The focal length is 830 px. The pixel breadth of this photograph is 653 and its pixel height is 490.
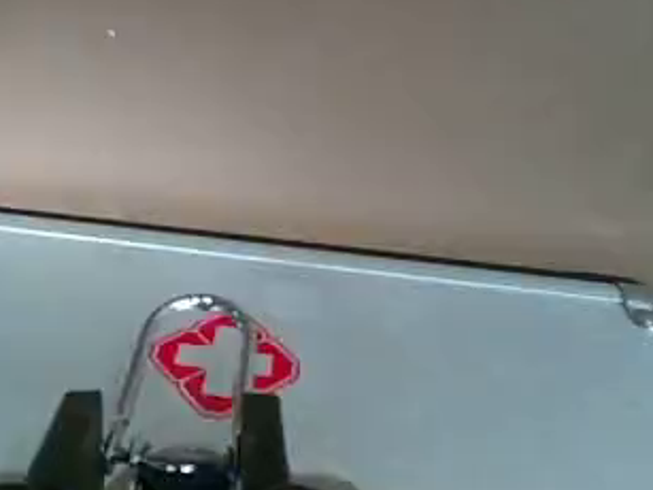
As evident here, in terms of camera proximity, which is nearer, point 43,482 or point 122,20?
point 43,482

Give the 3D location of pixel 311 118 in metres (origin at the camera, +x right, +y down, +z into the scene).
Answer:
(-0.004, -0.034, 0.221)

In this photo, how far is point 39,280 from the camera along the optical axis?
21.4 centimetres

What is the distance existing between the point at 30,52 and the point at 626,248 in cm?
17.2

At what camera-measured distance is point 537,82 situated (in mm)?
213

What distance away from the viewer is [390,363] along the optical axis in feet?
0.668

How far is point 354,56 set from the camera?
21.0 centimetres

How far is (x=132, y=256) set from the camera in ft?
0.740

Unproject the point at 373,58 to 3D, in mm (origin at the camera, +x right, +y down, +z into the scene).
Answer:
(12, -48, 210)

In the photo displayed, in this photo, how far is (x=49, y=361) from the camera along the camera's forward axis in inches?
7.52

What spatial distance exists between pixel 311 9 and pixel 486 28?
0.043 m

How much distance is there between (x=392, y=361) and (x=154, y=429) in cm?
6.0

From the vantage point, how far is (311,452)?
0.587ft

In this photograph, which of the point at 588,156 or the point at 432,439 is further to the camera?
the point at 588,156

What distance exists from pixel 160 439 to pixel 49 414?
2.5cm

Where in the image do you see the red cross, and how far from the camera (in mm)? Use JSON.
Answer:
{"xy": [275, 365], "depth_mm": 198}

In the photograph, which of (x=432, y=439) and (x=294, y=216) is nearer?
(x=432, y=439)

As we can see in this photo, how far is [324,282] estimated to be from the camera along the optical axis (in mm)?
226
